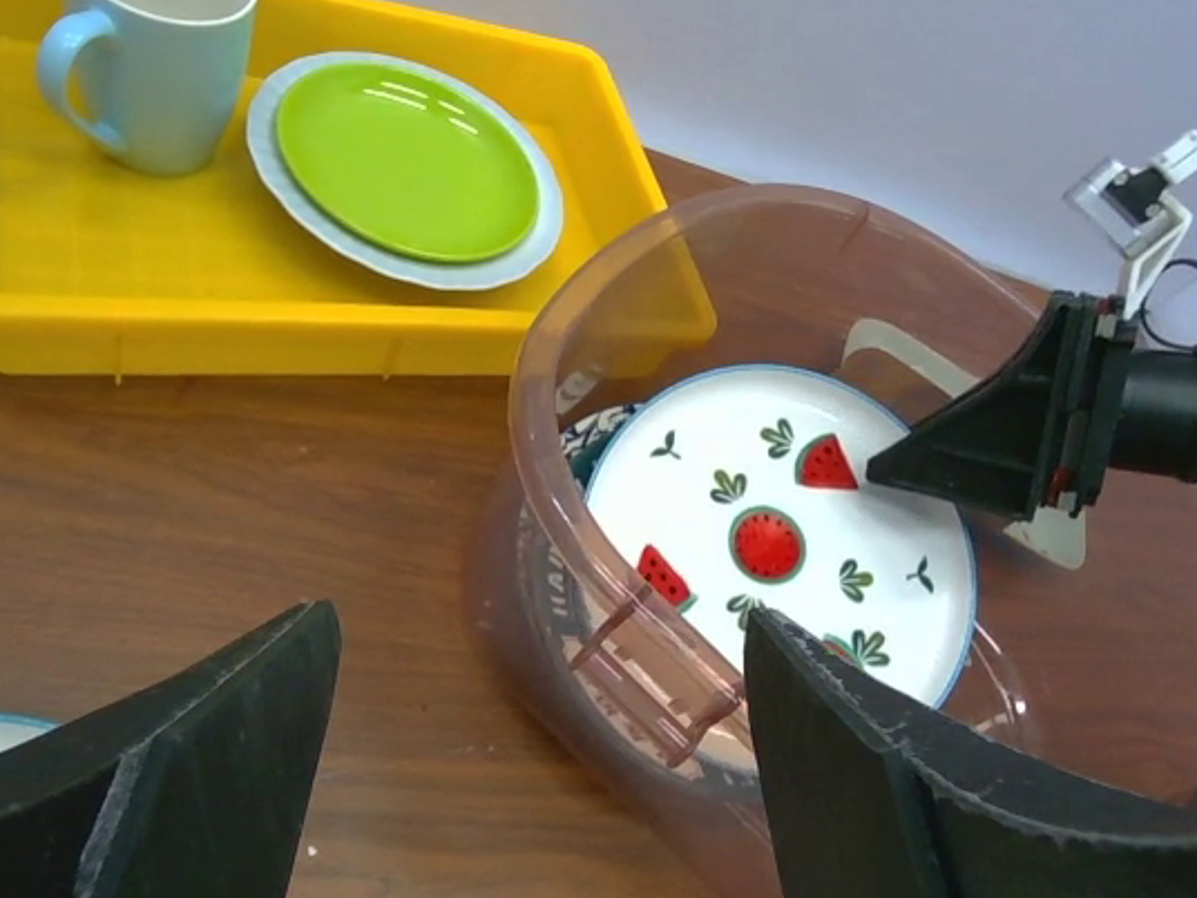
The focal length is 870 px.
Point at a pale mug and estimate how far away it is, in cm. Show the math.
Location: (157, 30)
Edges: (48, 33), (246, 66)
Size in the image = sqrt((246 - 48)**2 + (66 - 33)**2) = 201 px
True size ~ 9.0 cm
Depth = focal length * true size / size in the image = 870 * 9.0 / 201 = 39.0 cm
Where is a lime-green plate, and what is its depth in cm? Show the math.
Location: (385, 146)
Edges: (279, 134), (536, 192)
Size in the image = sqrt((536 - 279)**2 + (192 - 134)**2) = 263 px
True size ~ 14.7 cm
Depth = focal length * true size / size in the image = 870 * 14.7 / 263 = 48.6 cm
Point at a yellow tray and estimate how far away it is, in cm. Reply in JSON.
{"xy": [83, 264], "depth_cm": 41.3}
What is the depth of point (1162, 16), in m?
0.642
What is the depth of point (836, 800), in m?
0.096
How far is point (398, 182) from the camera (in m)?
0.484
